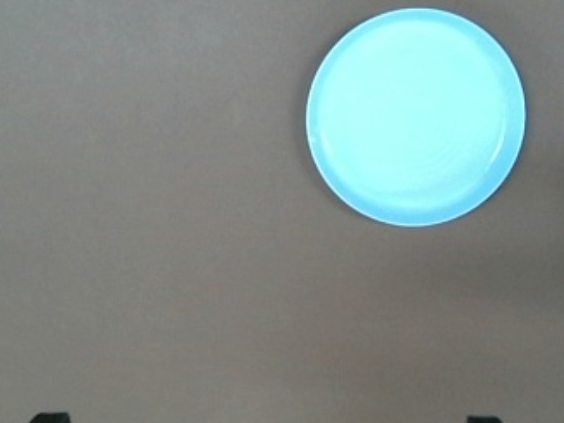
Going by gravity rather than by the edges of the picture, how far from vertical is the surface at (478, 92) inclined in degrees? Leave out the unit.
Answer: 86
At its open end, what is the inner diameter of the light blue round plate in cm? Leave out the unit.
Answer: 17.2
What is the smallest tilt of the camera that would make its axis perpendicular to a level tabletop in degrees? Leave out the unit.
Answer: 13
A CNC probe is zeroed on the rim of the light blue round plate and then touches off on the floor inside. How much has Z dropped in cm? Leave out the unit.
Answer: 1.0
